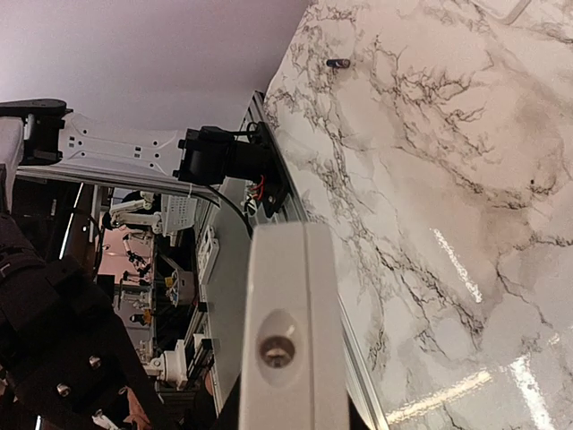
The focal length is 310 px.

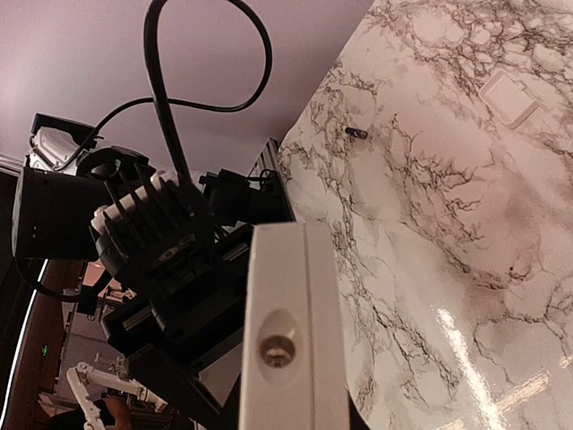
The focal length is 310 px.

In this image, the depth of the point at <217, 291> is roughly 141 mm.
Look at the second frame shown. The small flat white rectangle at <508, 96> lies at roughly 213 mm from the camera.
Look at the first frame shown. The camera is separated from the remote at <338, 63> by 347 mm.
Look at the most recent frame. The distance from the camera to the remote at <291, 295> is 49 mm.
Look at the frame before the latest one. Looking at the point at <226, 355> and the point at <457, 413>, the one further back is the point at <226, 355>.
